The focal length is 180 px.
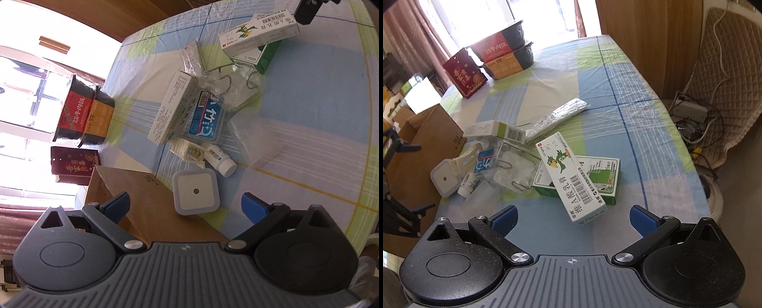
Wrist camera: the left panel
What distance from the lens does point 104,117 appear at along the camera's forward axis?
19.48 inches

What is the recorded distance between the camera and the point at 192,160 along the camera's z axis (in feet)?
0.814

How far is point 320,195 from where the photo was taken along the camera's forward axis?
164 mm

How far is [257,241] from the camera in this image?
6.2 centimetres

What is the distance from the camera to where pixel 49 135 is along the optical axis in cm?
126.1

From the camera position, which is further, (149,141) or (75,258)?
(149,141)

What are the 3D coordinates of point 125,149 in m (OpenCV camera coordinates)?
(-0.157, -0.006, 0.438)

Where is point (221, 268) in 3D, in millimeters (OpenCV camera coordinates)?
(12, 38, 48)

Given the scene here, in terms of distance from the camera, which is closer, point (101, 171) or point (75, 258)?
point (75, 258)

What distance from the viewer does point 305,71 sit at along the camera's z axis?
19.3 cm

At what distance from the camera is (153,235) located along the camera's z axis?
16.4 cm

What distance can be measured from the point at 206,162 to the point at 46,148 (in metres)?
1.669

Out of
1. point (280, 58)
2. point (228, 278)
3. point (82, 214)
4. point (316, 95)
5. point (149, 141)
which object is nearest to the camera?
point (228, 278)

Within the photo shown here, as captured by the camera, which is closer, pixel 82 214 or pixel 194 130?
pixel 82 214

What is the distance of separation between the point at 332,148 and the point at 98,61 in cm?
117.1

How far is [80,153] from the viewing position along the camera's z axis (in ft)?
1.573

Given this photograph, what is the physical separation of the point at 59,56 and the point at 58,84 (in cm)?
178.3

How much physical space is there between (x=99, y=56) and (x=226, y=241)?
3.486ft

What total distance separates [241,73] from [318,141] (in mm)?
144

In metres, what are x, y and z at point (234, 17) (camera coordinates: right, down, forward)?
(0.104, -0.285, 0.287)

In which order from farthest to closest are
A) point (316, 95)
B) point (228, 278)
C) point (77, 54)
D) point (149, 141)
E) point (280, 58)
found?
point (77, 54), point (149, 141), point (280, 58), point (316, 95), point (228, 278)

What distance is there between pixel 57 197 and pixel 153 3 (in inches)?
69.17

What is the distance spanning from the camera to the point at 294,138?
0.198 meters
